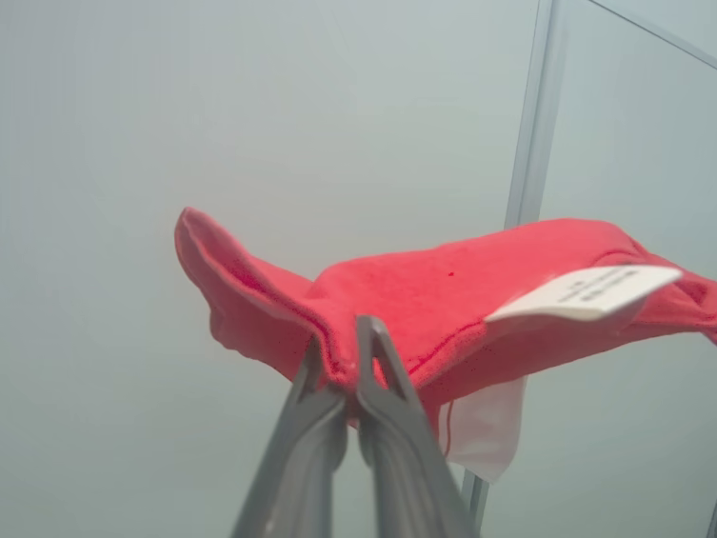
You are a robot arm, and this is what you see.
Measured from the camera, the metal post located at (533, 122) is 566 millimeters away.
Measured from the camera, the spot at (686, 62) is 665 millimeters away.
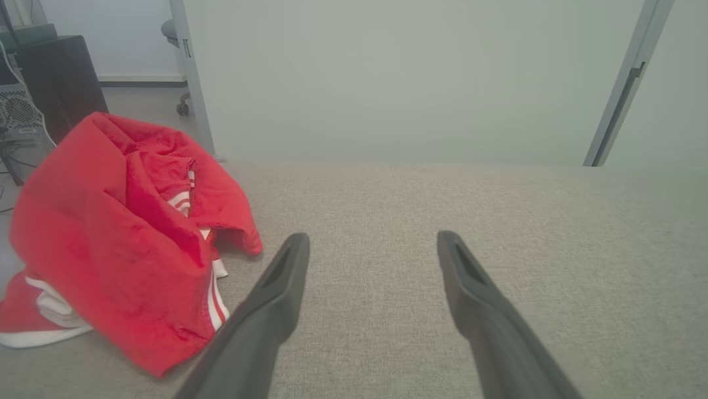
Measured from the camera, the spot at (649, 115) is 755 millimeters away.
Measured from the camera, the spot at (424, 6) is 673 millimeters away.
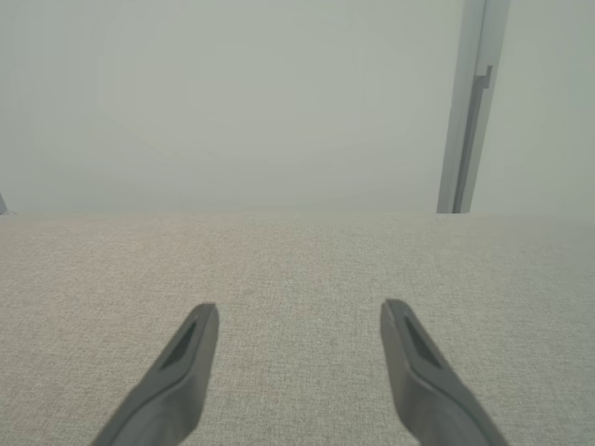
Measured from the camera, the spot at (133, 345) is 281 millimeters away.
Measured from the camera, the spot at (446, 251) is 406 millimeters away.
